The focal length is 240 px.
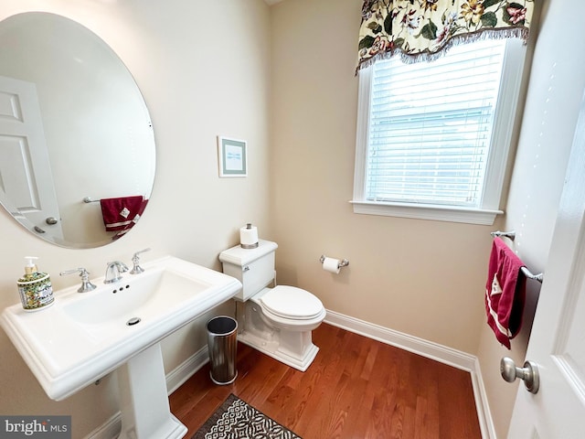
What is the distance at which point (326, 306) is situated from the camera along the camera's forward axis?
217cm

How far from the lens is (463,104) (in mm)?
1467

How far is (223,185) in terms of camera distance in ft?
5.70

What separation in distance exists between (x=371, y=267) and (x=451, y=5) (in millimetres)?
1671

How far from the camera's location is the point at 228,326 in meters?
1.68

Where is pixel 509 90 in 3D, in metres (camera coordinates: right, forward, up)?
(1.18, 1.32, 0.70)

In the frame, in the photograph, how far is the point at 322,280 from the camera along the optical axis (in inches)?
85.0

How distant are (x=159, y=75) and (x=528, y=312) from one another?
2.01 m

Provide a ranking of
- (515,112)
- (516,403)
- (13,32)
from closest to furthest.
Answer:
(516,403) < (13,32) < (515,112)

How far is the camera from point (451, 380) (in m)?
1.61

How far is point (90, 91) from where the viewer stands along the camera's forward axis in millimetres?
1070

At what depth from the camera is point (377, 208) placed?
1790 millimetres

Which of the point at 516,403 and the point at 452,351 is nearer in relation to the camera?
the point at 516,403

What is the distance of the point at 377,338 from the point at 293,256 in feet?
3.16

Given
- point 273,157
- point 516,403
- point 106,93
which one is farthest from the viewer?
point 273,157

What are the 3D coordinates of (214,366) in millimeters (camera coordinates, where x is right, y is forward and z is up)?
(-494, 1535, -927)

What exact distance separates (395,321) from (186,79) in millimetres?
2200

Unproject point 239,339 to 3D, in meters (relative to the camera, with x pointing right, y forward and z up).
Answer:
(-0.42, 1.93, -0.96)

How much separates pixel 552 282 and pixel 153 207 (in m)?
1.56

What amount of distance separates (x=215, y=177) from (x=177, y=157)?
11.7 inches

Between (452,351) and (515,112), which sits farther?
(452,351)

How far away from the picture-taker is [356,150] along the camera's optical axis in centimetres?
180
